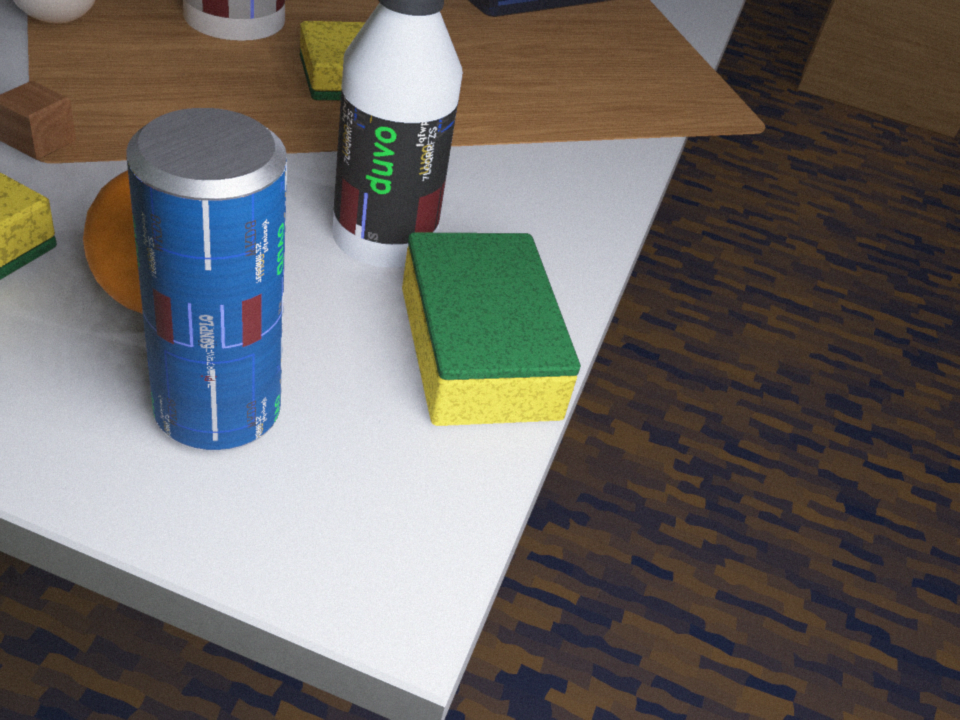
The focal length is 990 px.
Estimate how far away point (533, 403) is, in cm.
44.2
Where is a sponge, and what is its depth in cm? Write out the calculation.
Position in the image: (487, 329)
Edges: (411, 330), (564, 323)
Span in pixels = √((564 - 411)² + (330 - 323)²) = 153 px
Physical span ≈ 7.2 cm
Distance from the camera = focal length · physical span / span in pixels = 990 · 7.2 / 153 = 46.6 cm
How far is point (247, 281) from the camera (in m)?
0.353
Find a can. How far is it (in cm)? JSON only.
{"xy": [211, 272], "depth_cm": 34.3}
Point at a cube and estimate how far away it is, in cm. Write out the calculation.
Position in the image: (35, 120)
Edges: (38, 83), (38, 159)
Span in pixels = 159 - 83 = 76 px
Physical span ≈ 4.1 cm
Distance from the camera = focal length · physical span / span in pixels = 990 · 4.1 / 76 = 53.4 cm
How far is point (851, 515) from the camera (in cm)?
134.8
